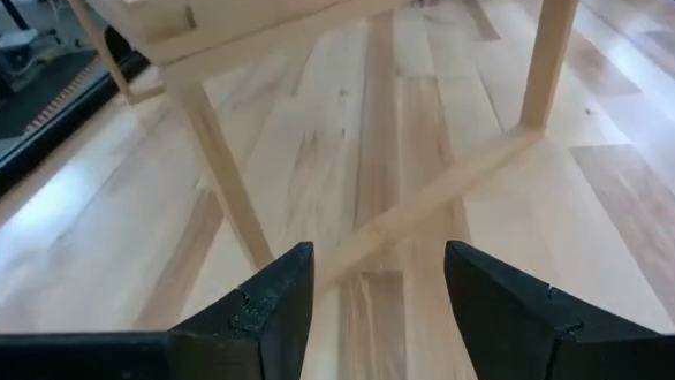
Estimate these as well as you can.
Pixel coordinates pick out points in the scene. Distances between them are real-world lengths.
* **distance from pixel (492,137) to pixel (2,228):** 41.4 cm
* **viewer distance to pixel (370,365):** 18.9 cm
* **depth diff pixel (305,95) - pixel (214,57):** 29.8 cm
* **farther of pixel (432,301) and pixel (2,228):** pixel (2,228)
* **3D dist pixel (432,301) to pixel (305,95):** 28.0 cm
* **camera depth of pixel (492,137):** 31.4 cm
* **3D distance between pixel (214,57) and pixel (370,365):** 16.0 cm
